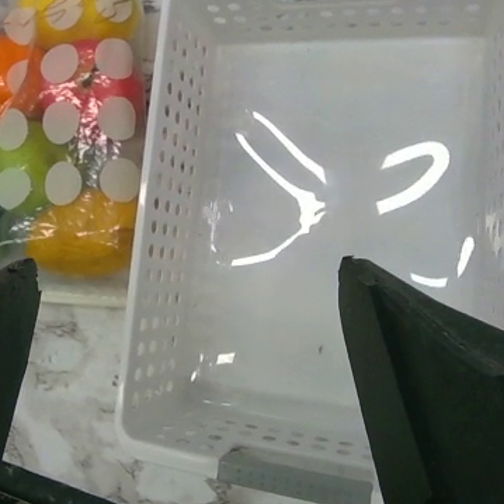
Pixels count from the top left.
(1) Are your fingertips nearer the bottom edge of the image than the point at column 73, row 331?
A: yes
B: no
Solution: B
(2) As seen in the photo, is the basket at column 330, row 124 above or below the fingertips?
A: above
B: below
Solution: A
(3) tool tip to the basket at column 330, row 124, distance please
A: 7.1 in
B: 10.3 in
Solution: B
